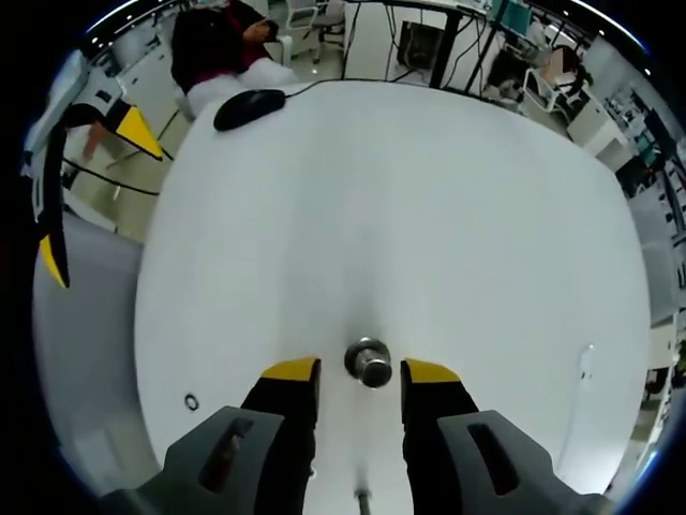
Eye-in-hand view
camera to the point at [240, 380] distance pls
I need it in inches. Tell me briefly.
Roughly 6.5 inches from the viewpoint.
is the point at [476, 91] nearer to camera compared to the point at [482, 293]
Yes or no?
no
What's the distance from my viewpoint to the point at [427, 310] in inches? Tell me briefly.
It's 7.4 inches away.
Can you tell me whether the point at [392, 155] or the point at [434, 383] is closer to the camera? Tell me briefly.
That would be the point at [434, 383].
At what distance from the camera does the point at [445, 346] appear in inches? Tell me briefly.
7.1 inches, roughly.
